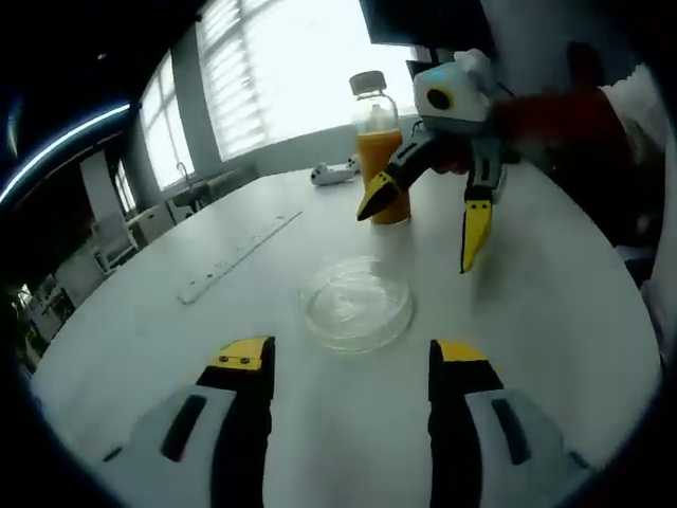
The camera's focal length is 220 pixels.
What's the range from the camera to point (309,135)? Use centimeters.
129.5
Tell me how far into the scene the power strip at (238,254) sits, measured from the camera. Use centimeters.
34.6
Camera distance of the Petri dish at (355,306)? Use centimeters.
20.2
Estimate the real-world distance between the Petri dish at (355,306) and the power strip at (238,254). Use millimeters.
242
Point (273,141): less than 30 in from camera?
no
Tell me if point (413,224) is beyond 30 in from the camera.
no
